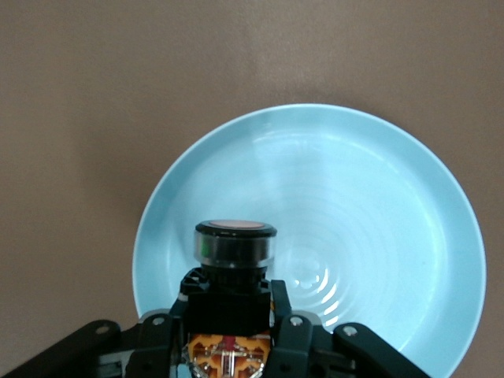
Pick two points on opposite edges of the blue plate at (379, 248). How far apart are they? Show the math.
True size ≈ 17.1 cm
Edges: (154, 192), (484, 262)
Apparent size = √((484 - 154)² + (262 - 192)²) = 337 px
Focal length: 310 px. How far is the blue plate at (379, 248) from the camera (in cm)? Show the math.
Depth = focal length × true size / apparent size = 310 × 17.1 / 337 = 15.7 cm
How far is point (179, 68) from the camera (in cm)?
17.1
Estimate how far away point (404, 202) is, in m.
0.166
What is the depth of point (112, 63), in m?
0.172
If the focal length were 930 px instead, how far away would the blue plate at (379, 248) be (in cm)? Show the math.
Depth = focal length × true size / apparent size = 930 × 17.1 / 337 = 47.2 cm
